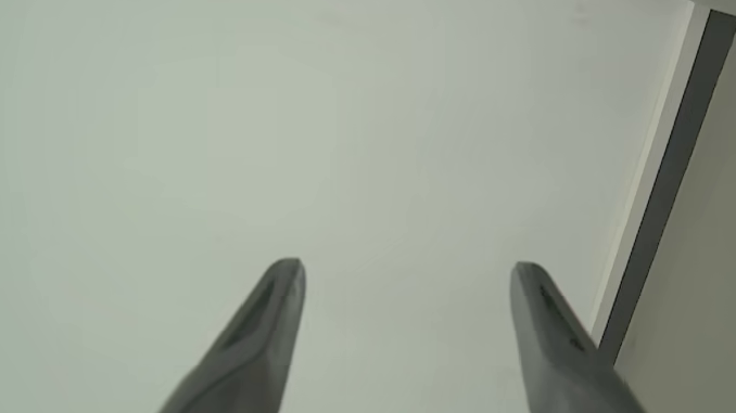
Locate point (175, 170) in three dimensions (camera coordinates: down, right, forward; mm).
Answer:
(-42, -231, 670)

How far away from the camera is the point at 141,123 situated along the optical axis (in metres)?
0.641

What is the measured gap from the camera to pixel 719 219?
64.0 centimetres

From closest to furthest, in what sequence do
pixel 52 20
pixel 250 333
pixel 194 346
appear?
pixel 250 333, pixel 52 20, pixel 194 346

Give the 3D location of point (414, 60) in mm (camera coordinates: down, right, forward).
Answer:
(-169, 54, 625)

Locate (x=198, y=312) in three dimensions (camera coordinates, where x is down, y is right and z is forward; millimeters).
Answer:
(150, -237, 762)

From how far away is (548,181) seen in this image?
2.307 ft

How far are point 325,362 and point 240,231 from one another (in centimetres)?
25.2

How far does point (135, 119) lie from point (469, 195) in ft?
1.356

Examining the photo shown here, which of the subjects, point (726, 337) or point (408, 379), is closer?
point (726, 337)

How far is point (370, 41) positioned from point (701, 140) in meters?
0.456

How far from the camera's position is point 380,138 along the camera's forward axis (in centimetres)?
66.3

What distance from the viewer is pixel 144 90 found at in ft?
2.054

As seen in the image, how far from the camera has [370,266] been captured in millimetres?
744

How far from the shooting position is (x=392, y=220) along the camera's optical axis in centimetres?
71.5

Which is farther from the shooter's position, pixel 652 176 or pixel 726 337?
pixel 652 176

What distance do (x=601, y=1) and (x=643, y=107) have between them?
0.150 metres

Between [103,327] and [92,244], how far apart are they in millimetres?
136

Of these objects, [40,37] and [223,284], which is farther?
[223,284]

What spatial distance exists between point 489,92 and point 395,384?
481 mm

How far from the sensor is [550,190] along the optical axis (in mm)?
708

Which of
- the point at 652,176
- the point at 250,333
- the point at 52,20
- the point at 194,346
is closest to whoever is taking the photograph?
the point at 250,333

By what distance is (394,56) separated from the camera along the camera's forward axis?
62.3 centimetres
